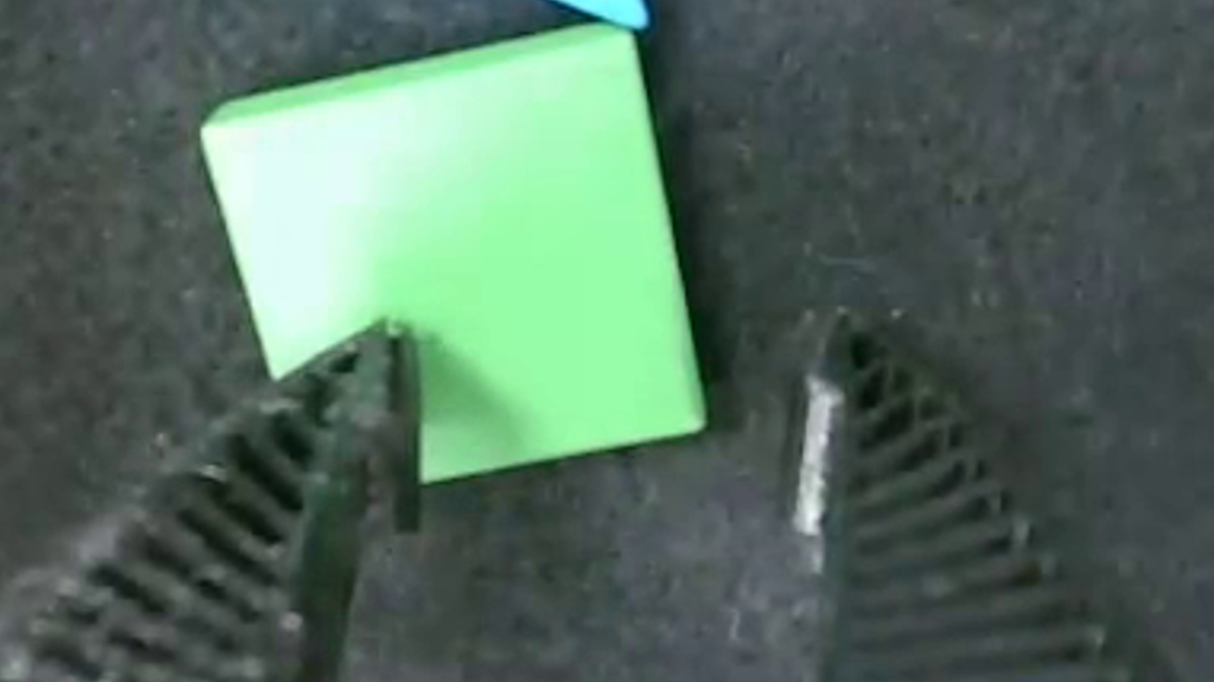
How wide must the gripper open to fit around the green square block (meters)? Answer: approximately 0.035 m
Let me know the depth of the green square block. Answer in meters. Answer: approximately 0.117 m
